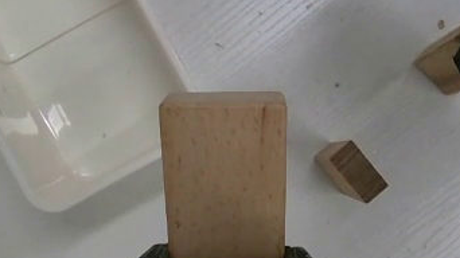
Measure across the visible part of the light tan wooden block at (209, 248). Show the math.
True size ≈ 2.9 cm
Edge pixels: (170, 248), (283, 248)
Size in pixels = 283 − 170 = 113 px
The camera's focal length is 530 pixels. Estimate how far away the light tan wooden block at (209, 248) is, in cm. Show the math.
Depth = focal length × true size ÷ size in pixels = 530 × 2.9 ÷ 113 = 13.6 cm
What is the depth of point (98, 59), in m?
0.308
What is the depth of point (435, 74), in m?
0.304
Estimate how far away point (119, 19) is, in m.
0.306
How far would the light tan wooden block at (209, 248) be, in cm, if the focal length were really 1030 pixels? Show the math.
Depth = focal length × true size ÷ size in pixels = 1030 × 2.9 ÷ 113 = 26.4 cm
